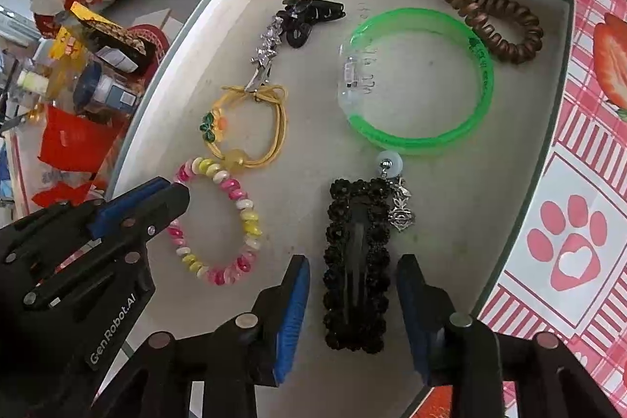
Does the width of the black beaded hair clip near (358, 231) exceed 5.2 cm? Return a boolean. False
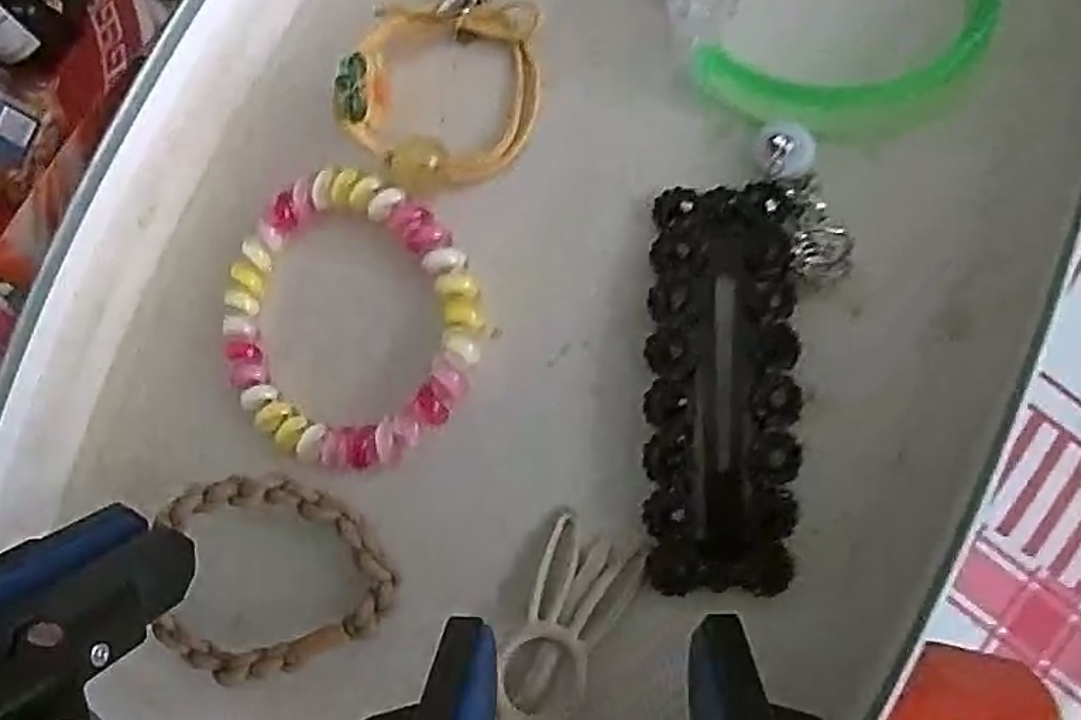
Does the width of the black hair clip near (723, 403) exceed 1.3 cm? Return a boolean. True
